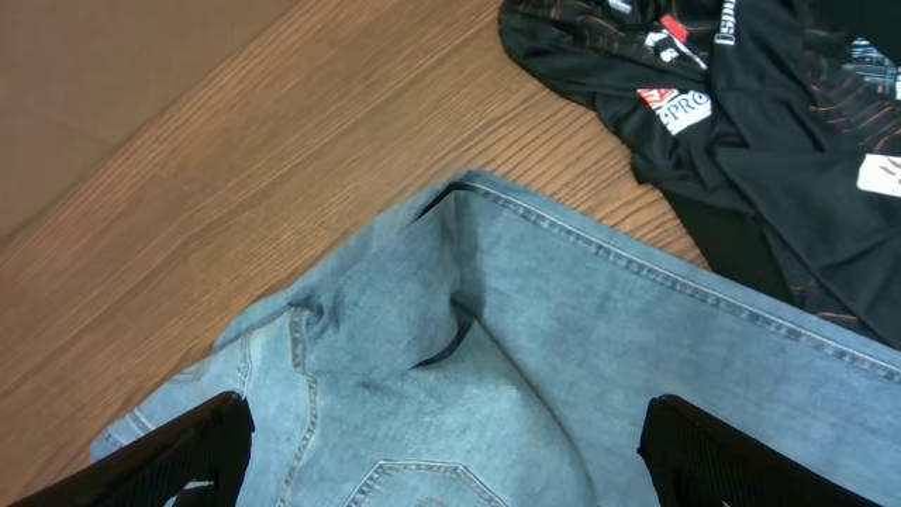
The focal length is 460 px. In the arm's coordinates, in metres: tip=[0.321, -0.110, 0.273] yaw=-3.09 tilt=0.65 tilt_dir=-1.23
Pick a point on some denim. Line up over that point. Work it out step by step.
Denim: at (448, 371)
Where the gripper would land: (521, 362)
Gap right in the image ~ -0.060 m
Gap up in the image ~ -0.008 m
Image right, in the arm's axes = (cos(yaw), sin(yaw)) = (cos(-3.09), sin(-3.09)) = (-0.999, -0.052)
Image up, in the arm's axes = (-sin(yaw), cos(yaw)) = (0.052, -0.999)
Move = gap right * image right + gap up * image up = -0.060 * (-0.999, -0.052) + (-0.008) * (0.052, -0.999) = (0.060, 0.011) m
New position = tip + move = (0.321, -0.110) + (0.060, 0.011) = (0.381, -0.099) m
Distance to move = sqrt(0.060**2 + 0.011**2) = 0.061 m
Lined up before the move (within 0.02 m)? 0.061 >= 0.02, so no
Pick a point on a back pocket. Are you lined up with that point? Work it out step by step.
Back pocket: at (404, 483)
Where the gripper would land: (521, 362)
Gap right in the image ~ -0.096 m
Gap up in the image ~ -0.098 m
Image right, in the arm's axes = (cos(yaw), sin(yaw)) = (cos(-3.09), sin(-3.09)) = (-0.999, -0.052)
Image up, in the arm's axes = (-sin(yaw), cos(yaw)) = (0.052, -0.999)
Move = gap right * image right + gap up * image up = -0.096 * (-0.999, -0.052) + (-0.098) * (0.052, -0.999) = (0.091, 0.103) m
New position = tip + move = (0.321, -0.110) + (0.091, 0.103) = (0.412, -0.007) m
Distance to move = sqrt(0.091**2 + 0.103**2) = 0.137 m
Lined up (within 0.02 m)? 0.137 >= 0.02, so no
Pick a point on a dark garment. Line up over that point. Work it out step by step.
Dark garment: at (749, 119)
Where the gripper would land: (521, 362)
Gap right in the image ~ 0.171 m
Gap up in the image ~ 0.177 m
Image right, in the arm's axes = (cos(yaw), sin(yaw)) = (cos(-3.09), sin(-3.09)) = (-0.999, -0.052)
Image up, in the arm's axes = (-sin(yaw), cos(yaw)) = (0.052, -0.999)
Move = gap right * image right + gap up * image up = 0.171 * (-0.999, -0.052) + 0.177 * (0.052, -0.999) = (-0.162, -0.186) m
New position = tip + move = (0.321, -0.110) + (-0.162, -0.186) = (0.159, -0.296) m
Distance to move = sqrt((-0.162)**2 + (-0.186)**2) = 0.247 m
Lined up before the move (within 0.02 m)? 0.247 >= 0.02, so no
